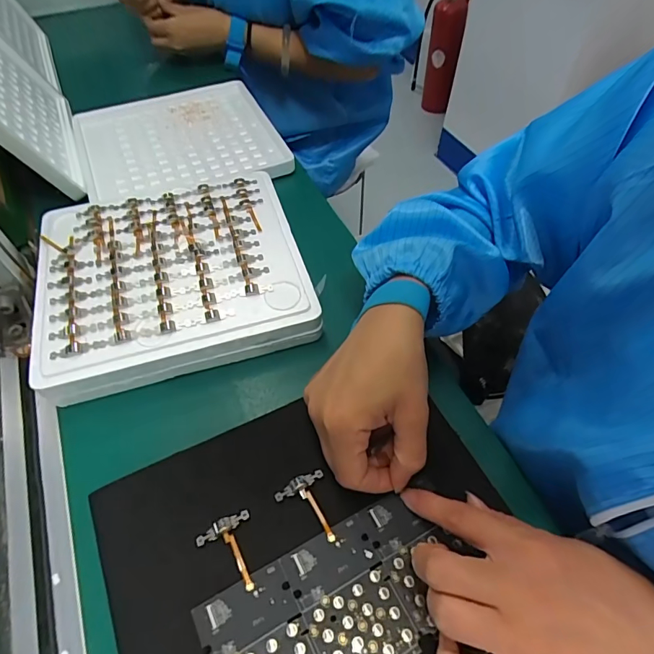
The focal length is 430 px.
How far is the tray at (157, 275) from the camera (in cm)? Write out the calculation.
Endpoints: (29, 381), (320, 304)
Actual size: about 27.6 cm
Size in the image = sqrt((320 - 29)^2 + (381 - 304)^2) = 301 px
Distance = focal length * actual size / size in the image = 430 * 27.6 / 301 = 39.4 cm
